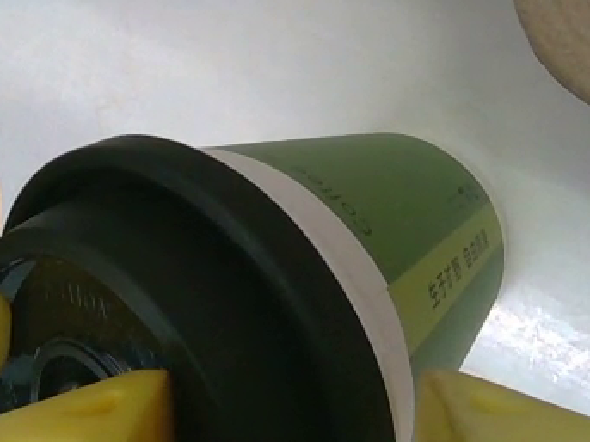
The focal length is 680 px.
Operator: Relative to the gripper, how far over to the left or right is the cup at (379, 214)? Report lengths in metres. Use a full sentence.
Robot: With respect to the gripper tips, the lateral displacement of the cup at (379, 214) is 0.016 metres to the right.
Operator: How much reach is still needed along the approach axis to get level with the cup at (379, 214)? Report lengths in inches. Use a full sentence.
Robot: The approach depth from the fingertips to the cup at (379, 214) is about 1.8 inches.
